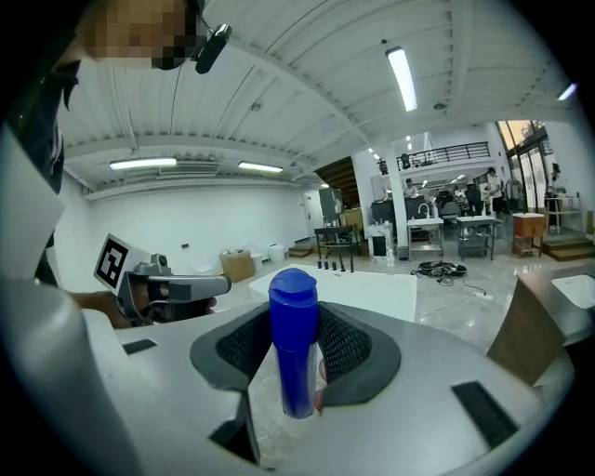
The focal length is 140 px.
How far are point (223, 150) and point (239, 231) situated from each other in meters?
2.37

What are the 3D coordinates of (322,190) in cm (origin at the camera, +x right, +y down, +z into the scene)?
(79.5, -138.8, 423.8)

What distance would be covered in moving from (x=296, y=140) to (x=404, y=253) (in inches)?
134.20

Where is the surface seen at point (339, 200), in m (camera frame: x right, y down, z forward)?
(1.343, -1.063, 4.200)

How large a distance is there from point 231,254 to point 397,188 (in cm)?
415.7

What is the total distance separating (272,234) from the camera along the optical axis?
15.836 feet

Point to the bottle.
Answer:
[295, 343]

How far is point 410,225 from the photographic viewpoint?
94.94 inches

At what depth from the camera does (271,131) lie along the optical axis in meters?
2.28

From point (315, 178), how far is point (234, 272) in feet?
14.20

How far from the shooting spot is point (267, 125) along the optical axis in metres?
2.09

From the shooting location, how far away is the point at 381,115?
1853 millimetres

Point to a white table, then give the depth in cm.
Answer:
[367,286], 100.6 cm

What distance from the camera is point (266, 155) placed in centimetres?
280.8

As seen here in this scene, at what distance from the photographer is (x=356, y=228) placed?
346.3 cm

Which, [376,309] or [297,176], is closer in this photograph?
[376,309]

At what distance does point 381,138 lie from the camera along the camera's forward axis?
2.54 m

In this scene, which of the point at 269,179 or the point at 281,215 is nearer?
the point at 269,179

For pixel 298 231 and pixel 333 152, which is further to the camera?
pixel 298 231
